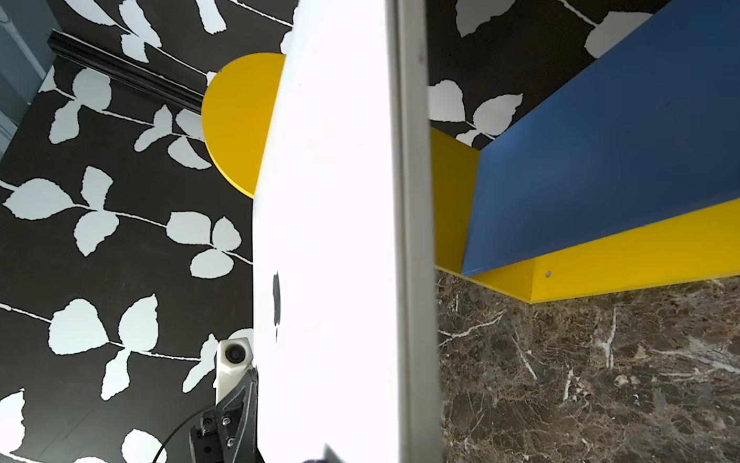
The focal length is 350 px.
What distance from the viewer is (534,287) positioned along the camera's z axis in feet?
1.83

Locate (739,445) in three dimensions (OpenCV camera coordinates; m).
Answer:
(0.319, 0.172, 0.292)

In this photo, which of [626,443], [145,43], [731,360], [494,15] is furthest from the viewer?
[145,43]

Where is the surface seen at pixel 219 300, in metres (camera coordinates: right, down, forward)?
(-0.329, 0.142, 0.753)

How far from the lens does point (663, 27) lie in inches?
14.00

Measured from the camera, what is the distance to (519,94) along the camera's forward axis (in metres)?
0.61

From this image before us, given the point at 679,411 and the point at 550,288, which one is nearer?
the point at 679,411

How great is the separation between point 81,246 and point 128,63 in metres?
0.38

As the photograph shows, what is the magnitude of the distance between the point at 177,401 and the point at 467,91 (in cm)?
77.1

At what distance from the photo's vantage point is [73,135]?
0.74 metres

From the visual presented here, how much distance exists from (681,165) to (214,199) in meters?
0.79

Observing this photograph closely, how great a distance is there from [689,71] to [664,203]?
4.35 inches

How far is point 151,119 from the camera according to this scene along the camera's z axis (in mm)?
806

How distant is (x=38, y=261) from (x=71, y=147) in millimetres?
227

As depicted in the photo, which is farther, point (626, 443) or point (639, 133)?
point (626, 443)

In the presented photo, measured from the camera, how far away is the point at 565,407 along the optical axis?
1.471ft

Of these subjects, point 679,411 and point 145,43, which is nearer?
point 679,411

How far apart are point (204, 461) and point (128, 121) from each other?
75.0cm

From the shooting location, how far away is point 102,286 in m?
0.69

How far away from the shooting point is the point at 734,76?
0.28 meters

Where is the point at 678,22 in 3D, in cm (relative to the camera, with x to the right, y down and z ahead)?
(27.7, -17.3, 34.1)

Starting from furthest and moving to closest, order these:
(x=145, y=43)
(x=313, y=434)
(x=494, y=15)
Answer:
(x=145, y=43) → (x=494, y=15) → (x=313, y=434)

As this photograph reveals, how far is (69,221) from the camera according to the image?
2.292 ft
